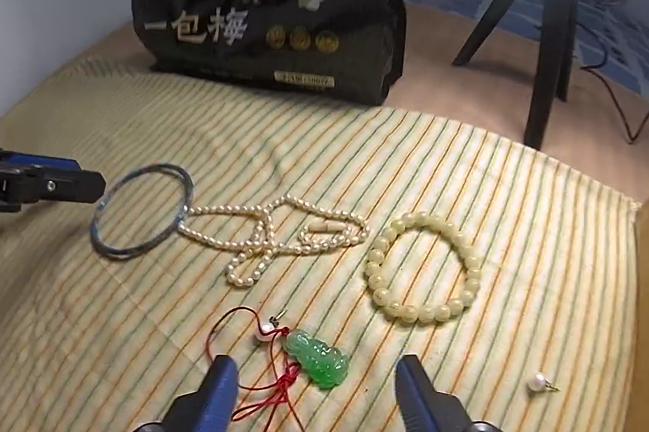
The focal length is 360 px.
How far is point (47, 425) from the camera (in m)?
0.14
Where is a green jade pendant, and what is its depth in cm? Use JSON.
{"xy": [325, 365], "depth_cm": 14.7}
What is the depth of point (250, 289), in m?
0.17
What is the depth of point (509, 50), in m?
0.31
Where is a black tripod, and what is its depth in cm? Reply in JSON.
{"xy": [560, 15], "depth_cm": 16.0}
